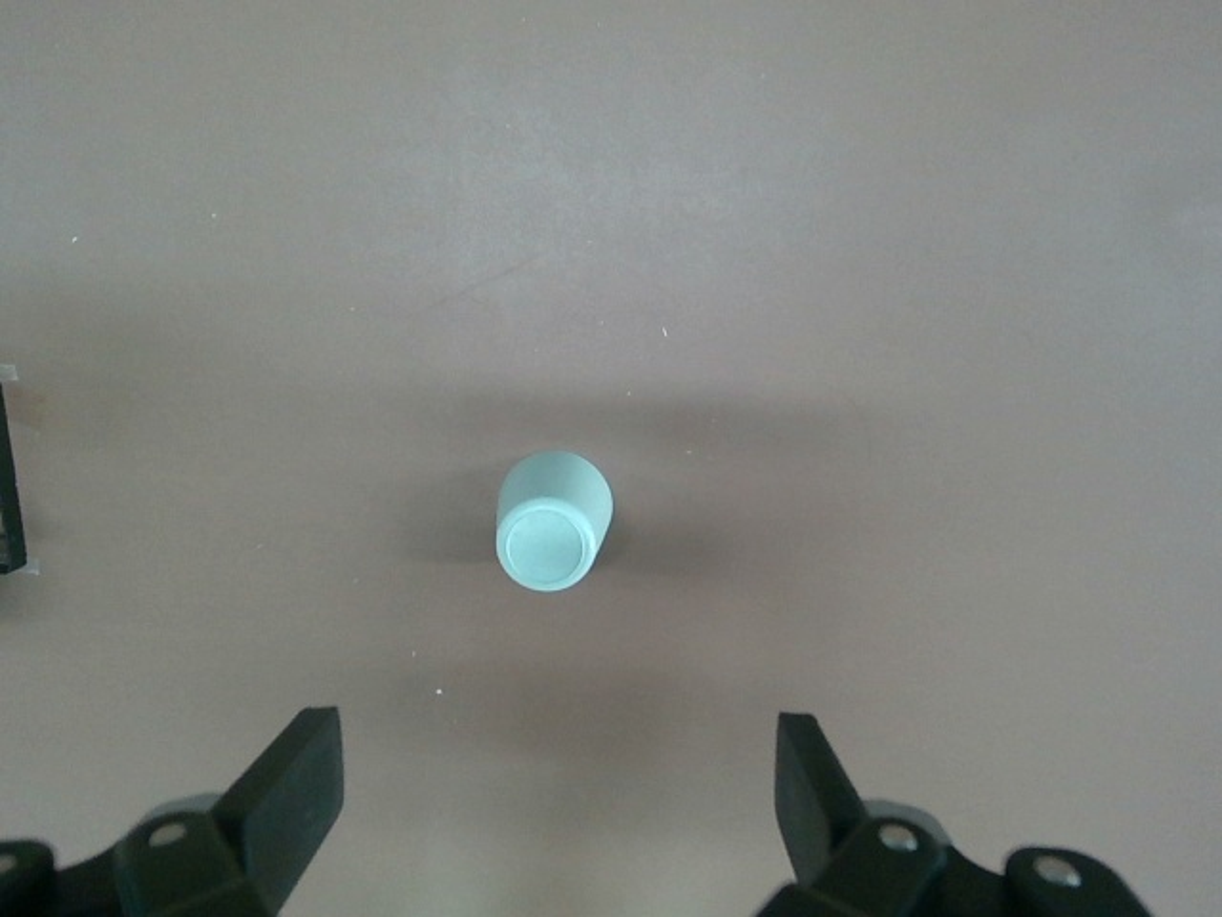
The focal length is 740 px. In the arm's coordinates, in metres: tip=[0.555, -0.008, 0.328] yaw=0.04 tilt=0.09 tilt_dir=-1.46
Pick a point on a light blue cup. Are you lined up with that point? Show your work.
Light blue cup: at (554, 511)
Going straight down, the gripper lands at: (590, 450)
Offset right in the image ~ -0.019 m
Offset up in the image ~ -0.018 m
Image right, in the arm's axes = (cos(yaw), sin(yaw)) = (cos(0.04), sin(0.04)) = (0.999, 0.040)
Image up, in the arm's axes = (-sin(yaw), cos(yaw)) = (-0.040, 0.999)
Move = offset right * image right + offset up * image up = -0.019 * (0.999, 0.040) + (-0.018) * (-0.040, 0.999) = (-0.018, -0.019) m
New position = tip + move = (0.555, -0.008) + (-0.018, -0.019) = (0.537, -0.027) m
Distance to move = sqrt((-0.018)**2 + (-0.019)**2) = 0.026 m
Lined up (within 0.02 m)? 0.026 >= 0.02, so no
